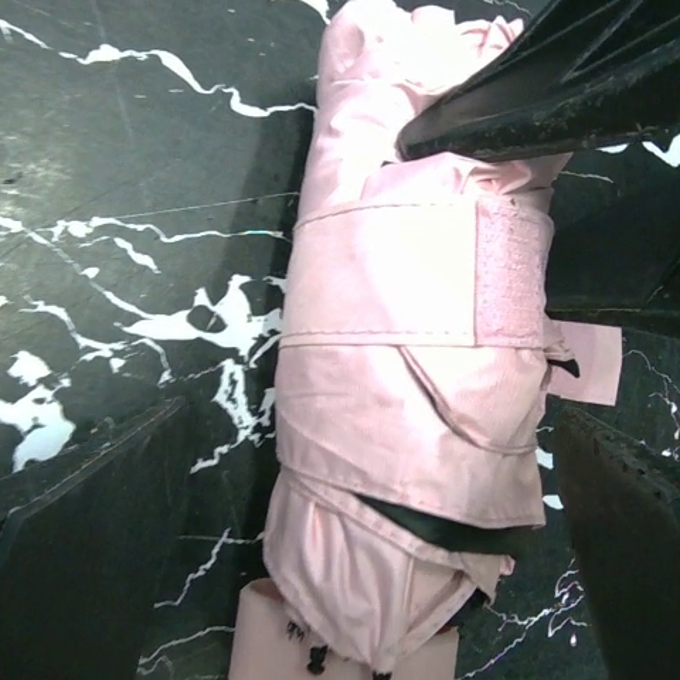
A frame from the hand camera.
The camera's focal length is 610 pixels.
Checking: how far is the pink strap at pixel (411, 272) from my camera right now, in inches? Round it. around 5 in
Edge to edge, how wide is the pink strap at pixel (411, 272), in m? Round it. around 0.03 m
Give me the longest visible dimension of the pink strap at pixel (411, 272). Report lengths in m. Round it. around 0.06 m
